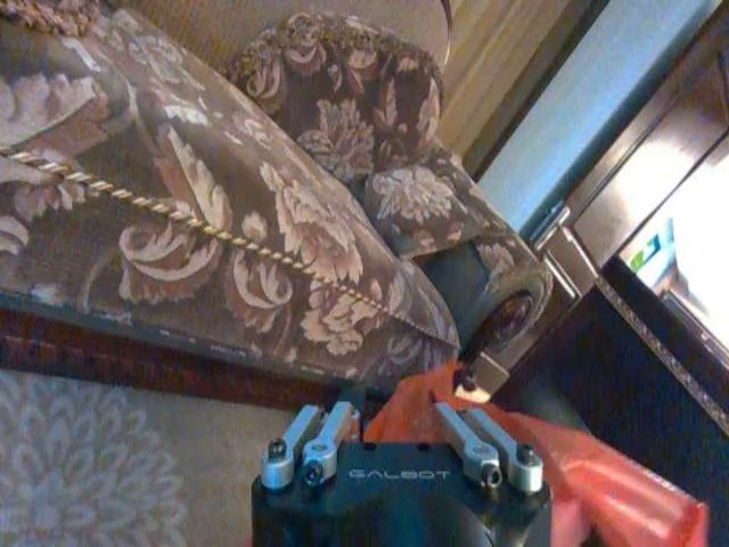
**Question:** At what distance from the camera does the point at (466,26) appear?
**Answer:** Around 252.1 cm.

**Question:** Estimate the camera's range to the point at (64,429).
**Answer:** It's about 69.6 cm away.

**Question:** Camera distance of the point at (113,122)?
**Answer:** About 49.4 cm.

**Question:** Guess how far the point at (82,156) is from the lens.
**Answer:** About 46.4 cm.

**Question:** is the camera less than 41 cm away from the point at (172,204)
Return a boolean.
**Answer:** False

**Question:** How far is the point at (194,374) away from the point at (82,156)?
**Answer:** Roughly 44.2 cm in a straight line.

**Question:** For this image, determine the depth of the point at (560,238).
**Answer:** Close to 227.7 cm.

**Question:** Let me check the distance from the point at (64,429) to the point at (560,238).
**Answer:** Approximately 240.4 cm.

